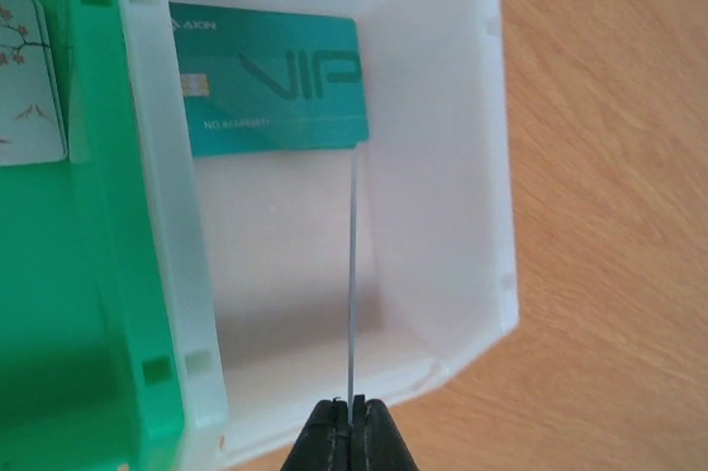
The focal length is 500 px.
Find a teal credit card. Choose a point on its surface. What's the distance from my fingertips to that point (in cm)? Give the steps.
Where the fingertips would meet: at (350, 427), depth ≈ 9.5 cm
Teal credit card: at (270, 79), depth ≈ 20.2 cm
Forward = object depth − fingertip depth = 20.2 − 9.5 = 10.7 cm
Right of the fingertips ≈ -3.2 cm
Down from the fingertips ≈ -10.5 cm
Total distance = √(forward² + right² + down²) = √(10.7² + (-3.2)² + (-10.5)²) = 15.3 cm
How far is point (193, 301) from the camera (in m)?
0.122
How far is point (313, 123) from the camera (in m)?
0.213
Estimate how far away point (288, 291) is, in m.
0.222
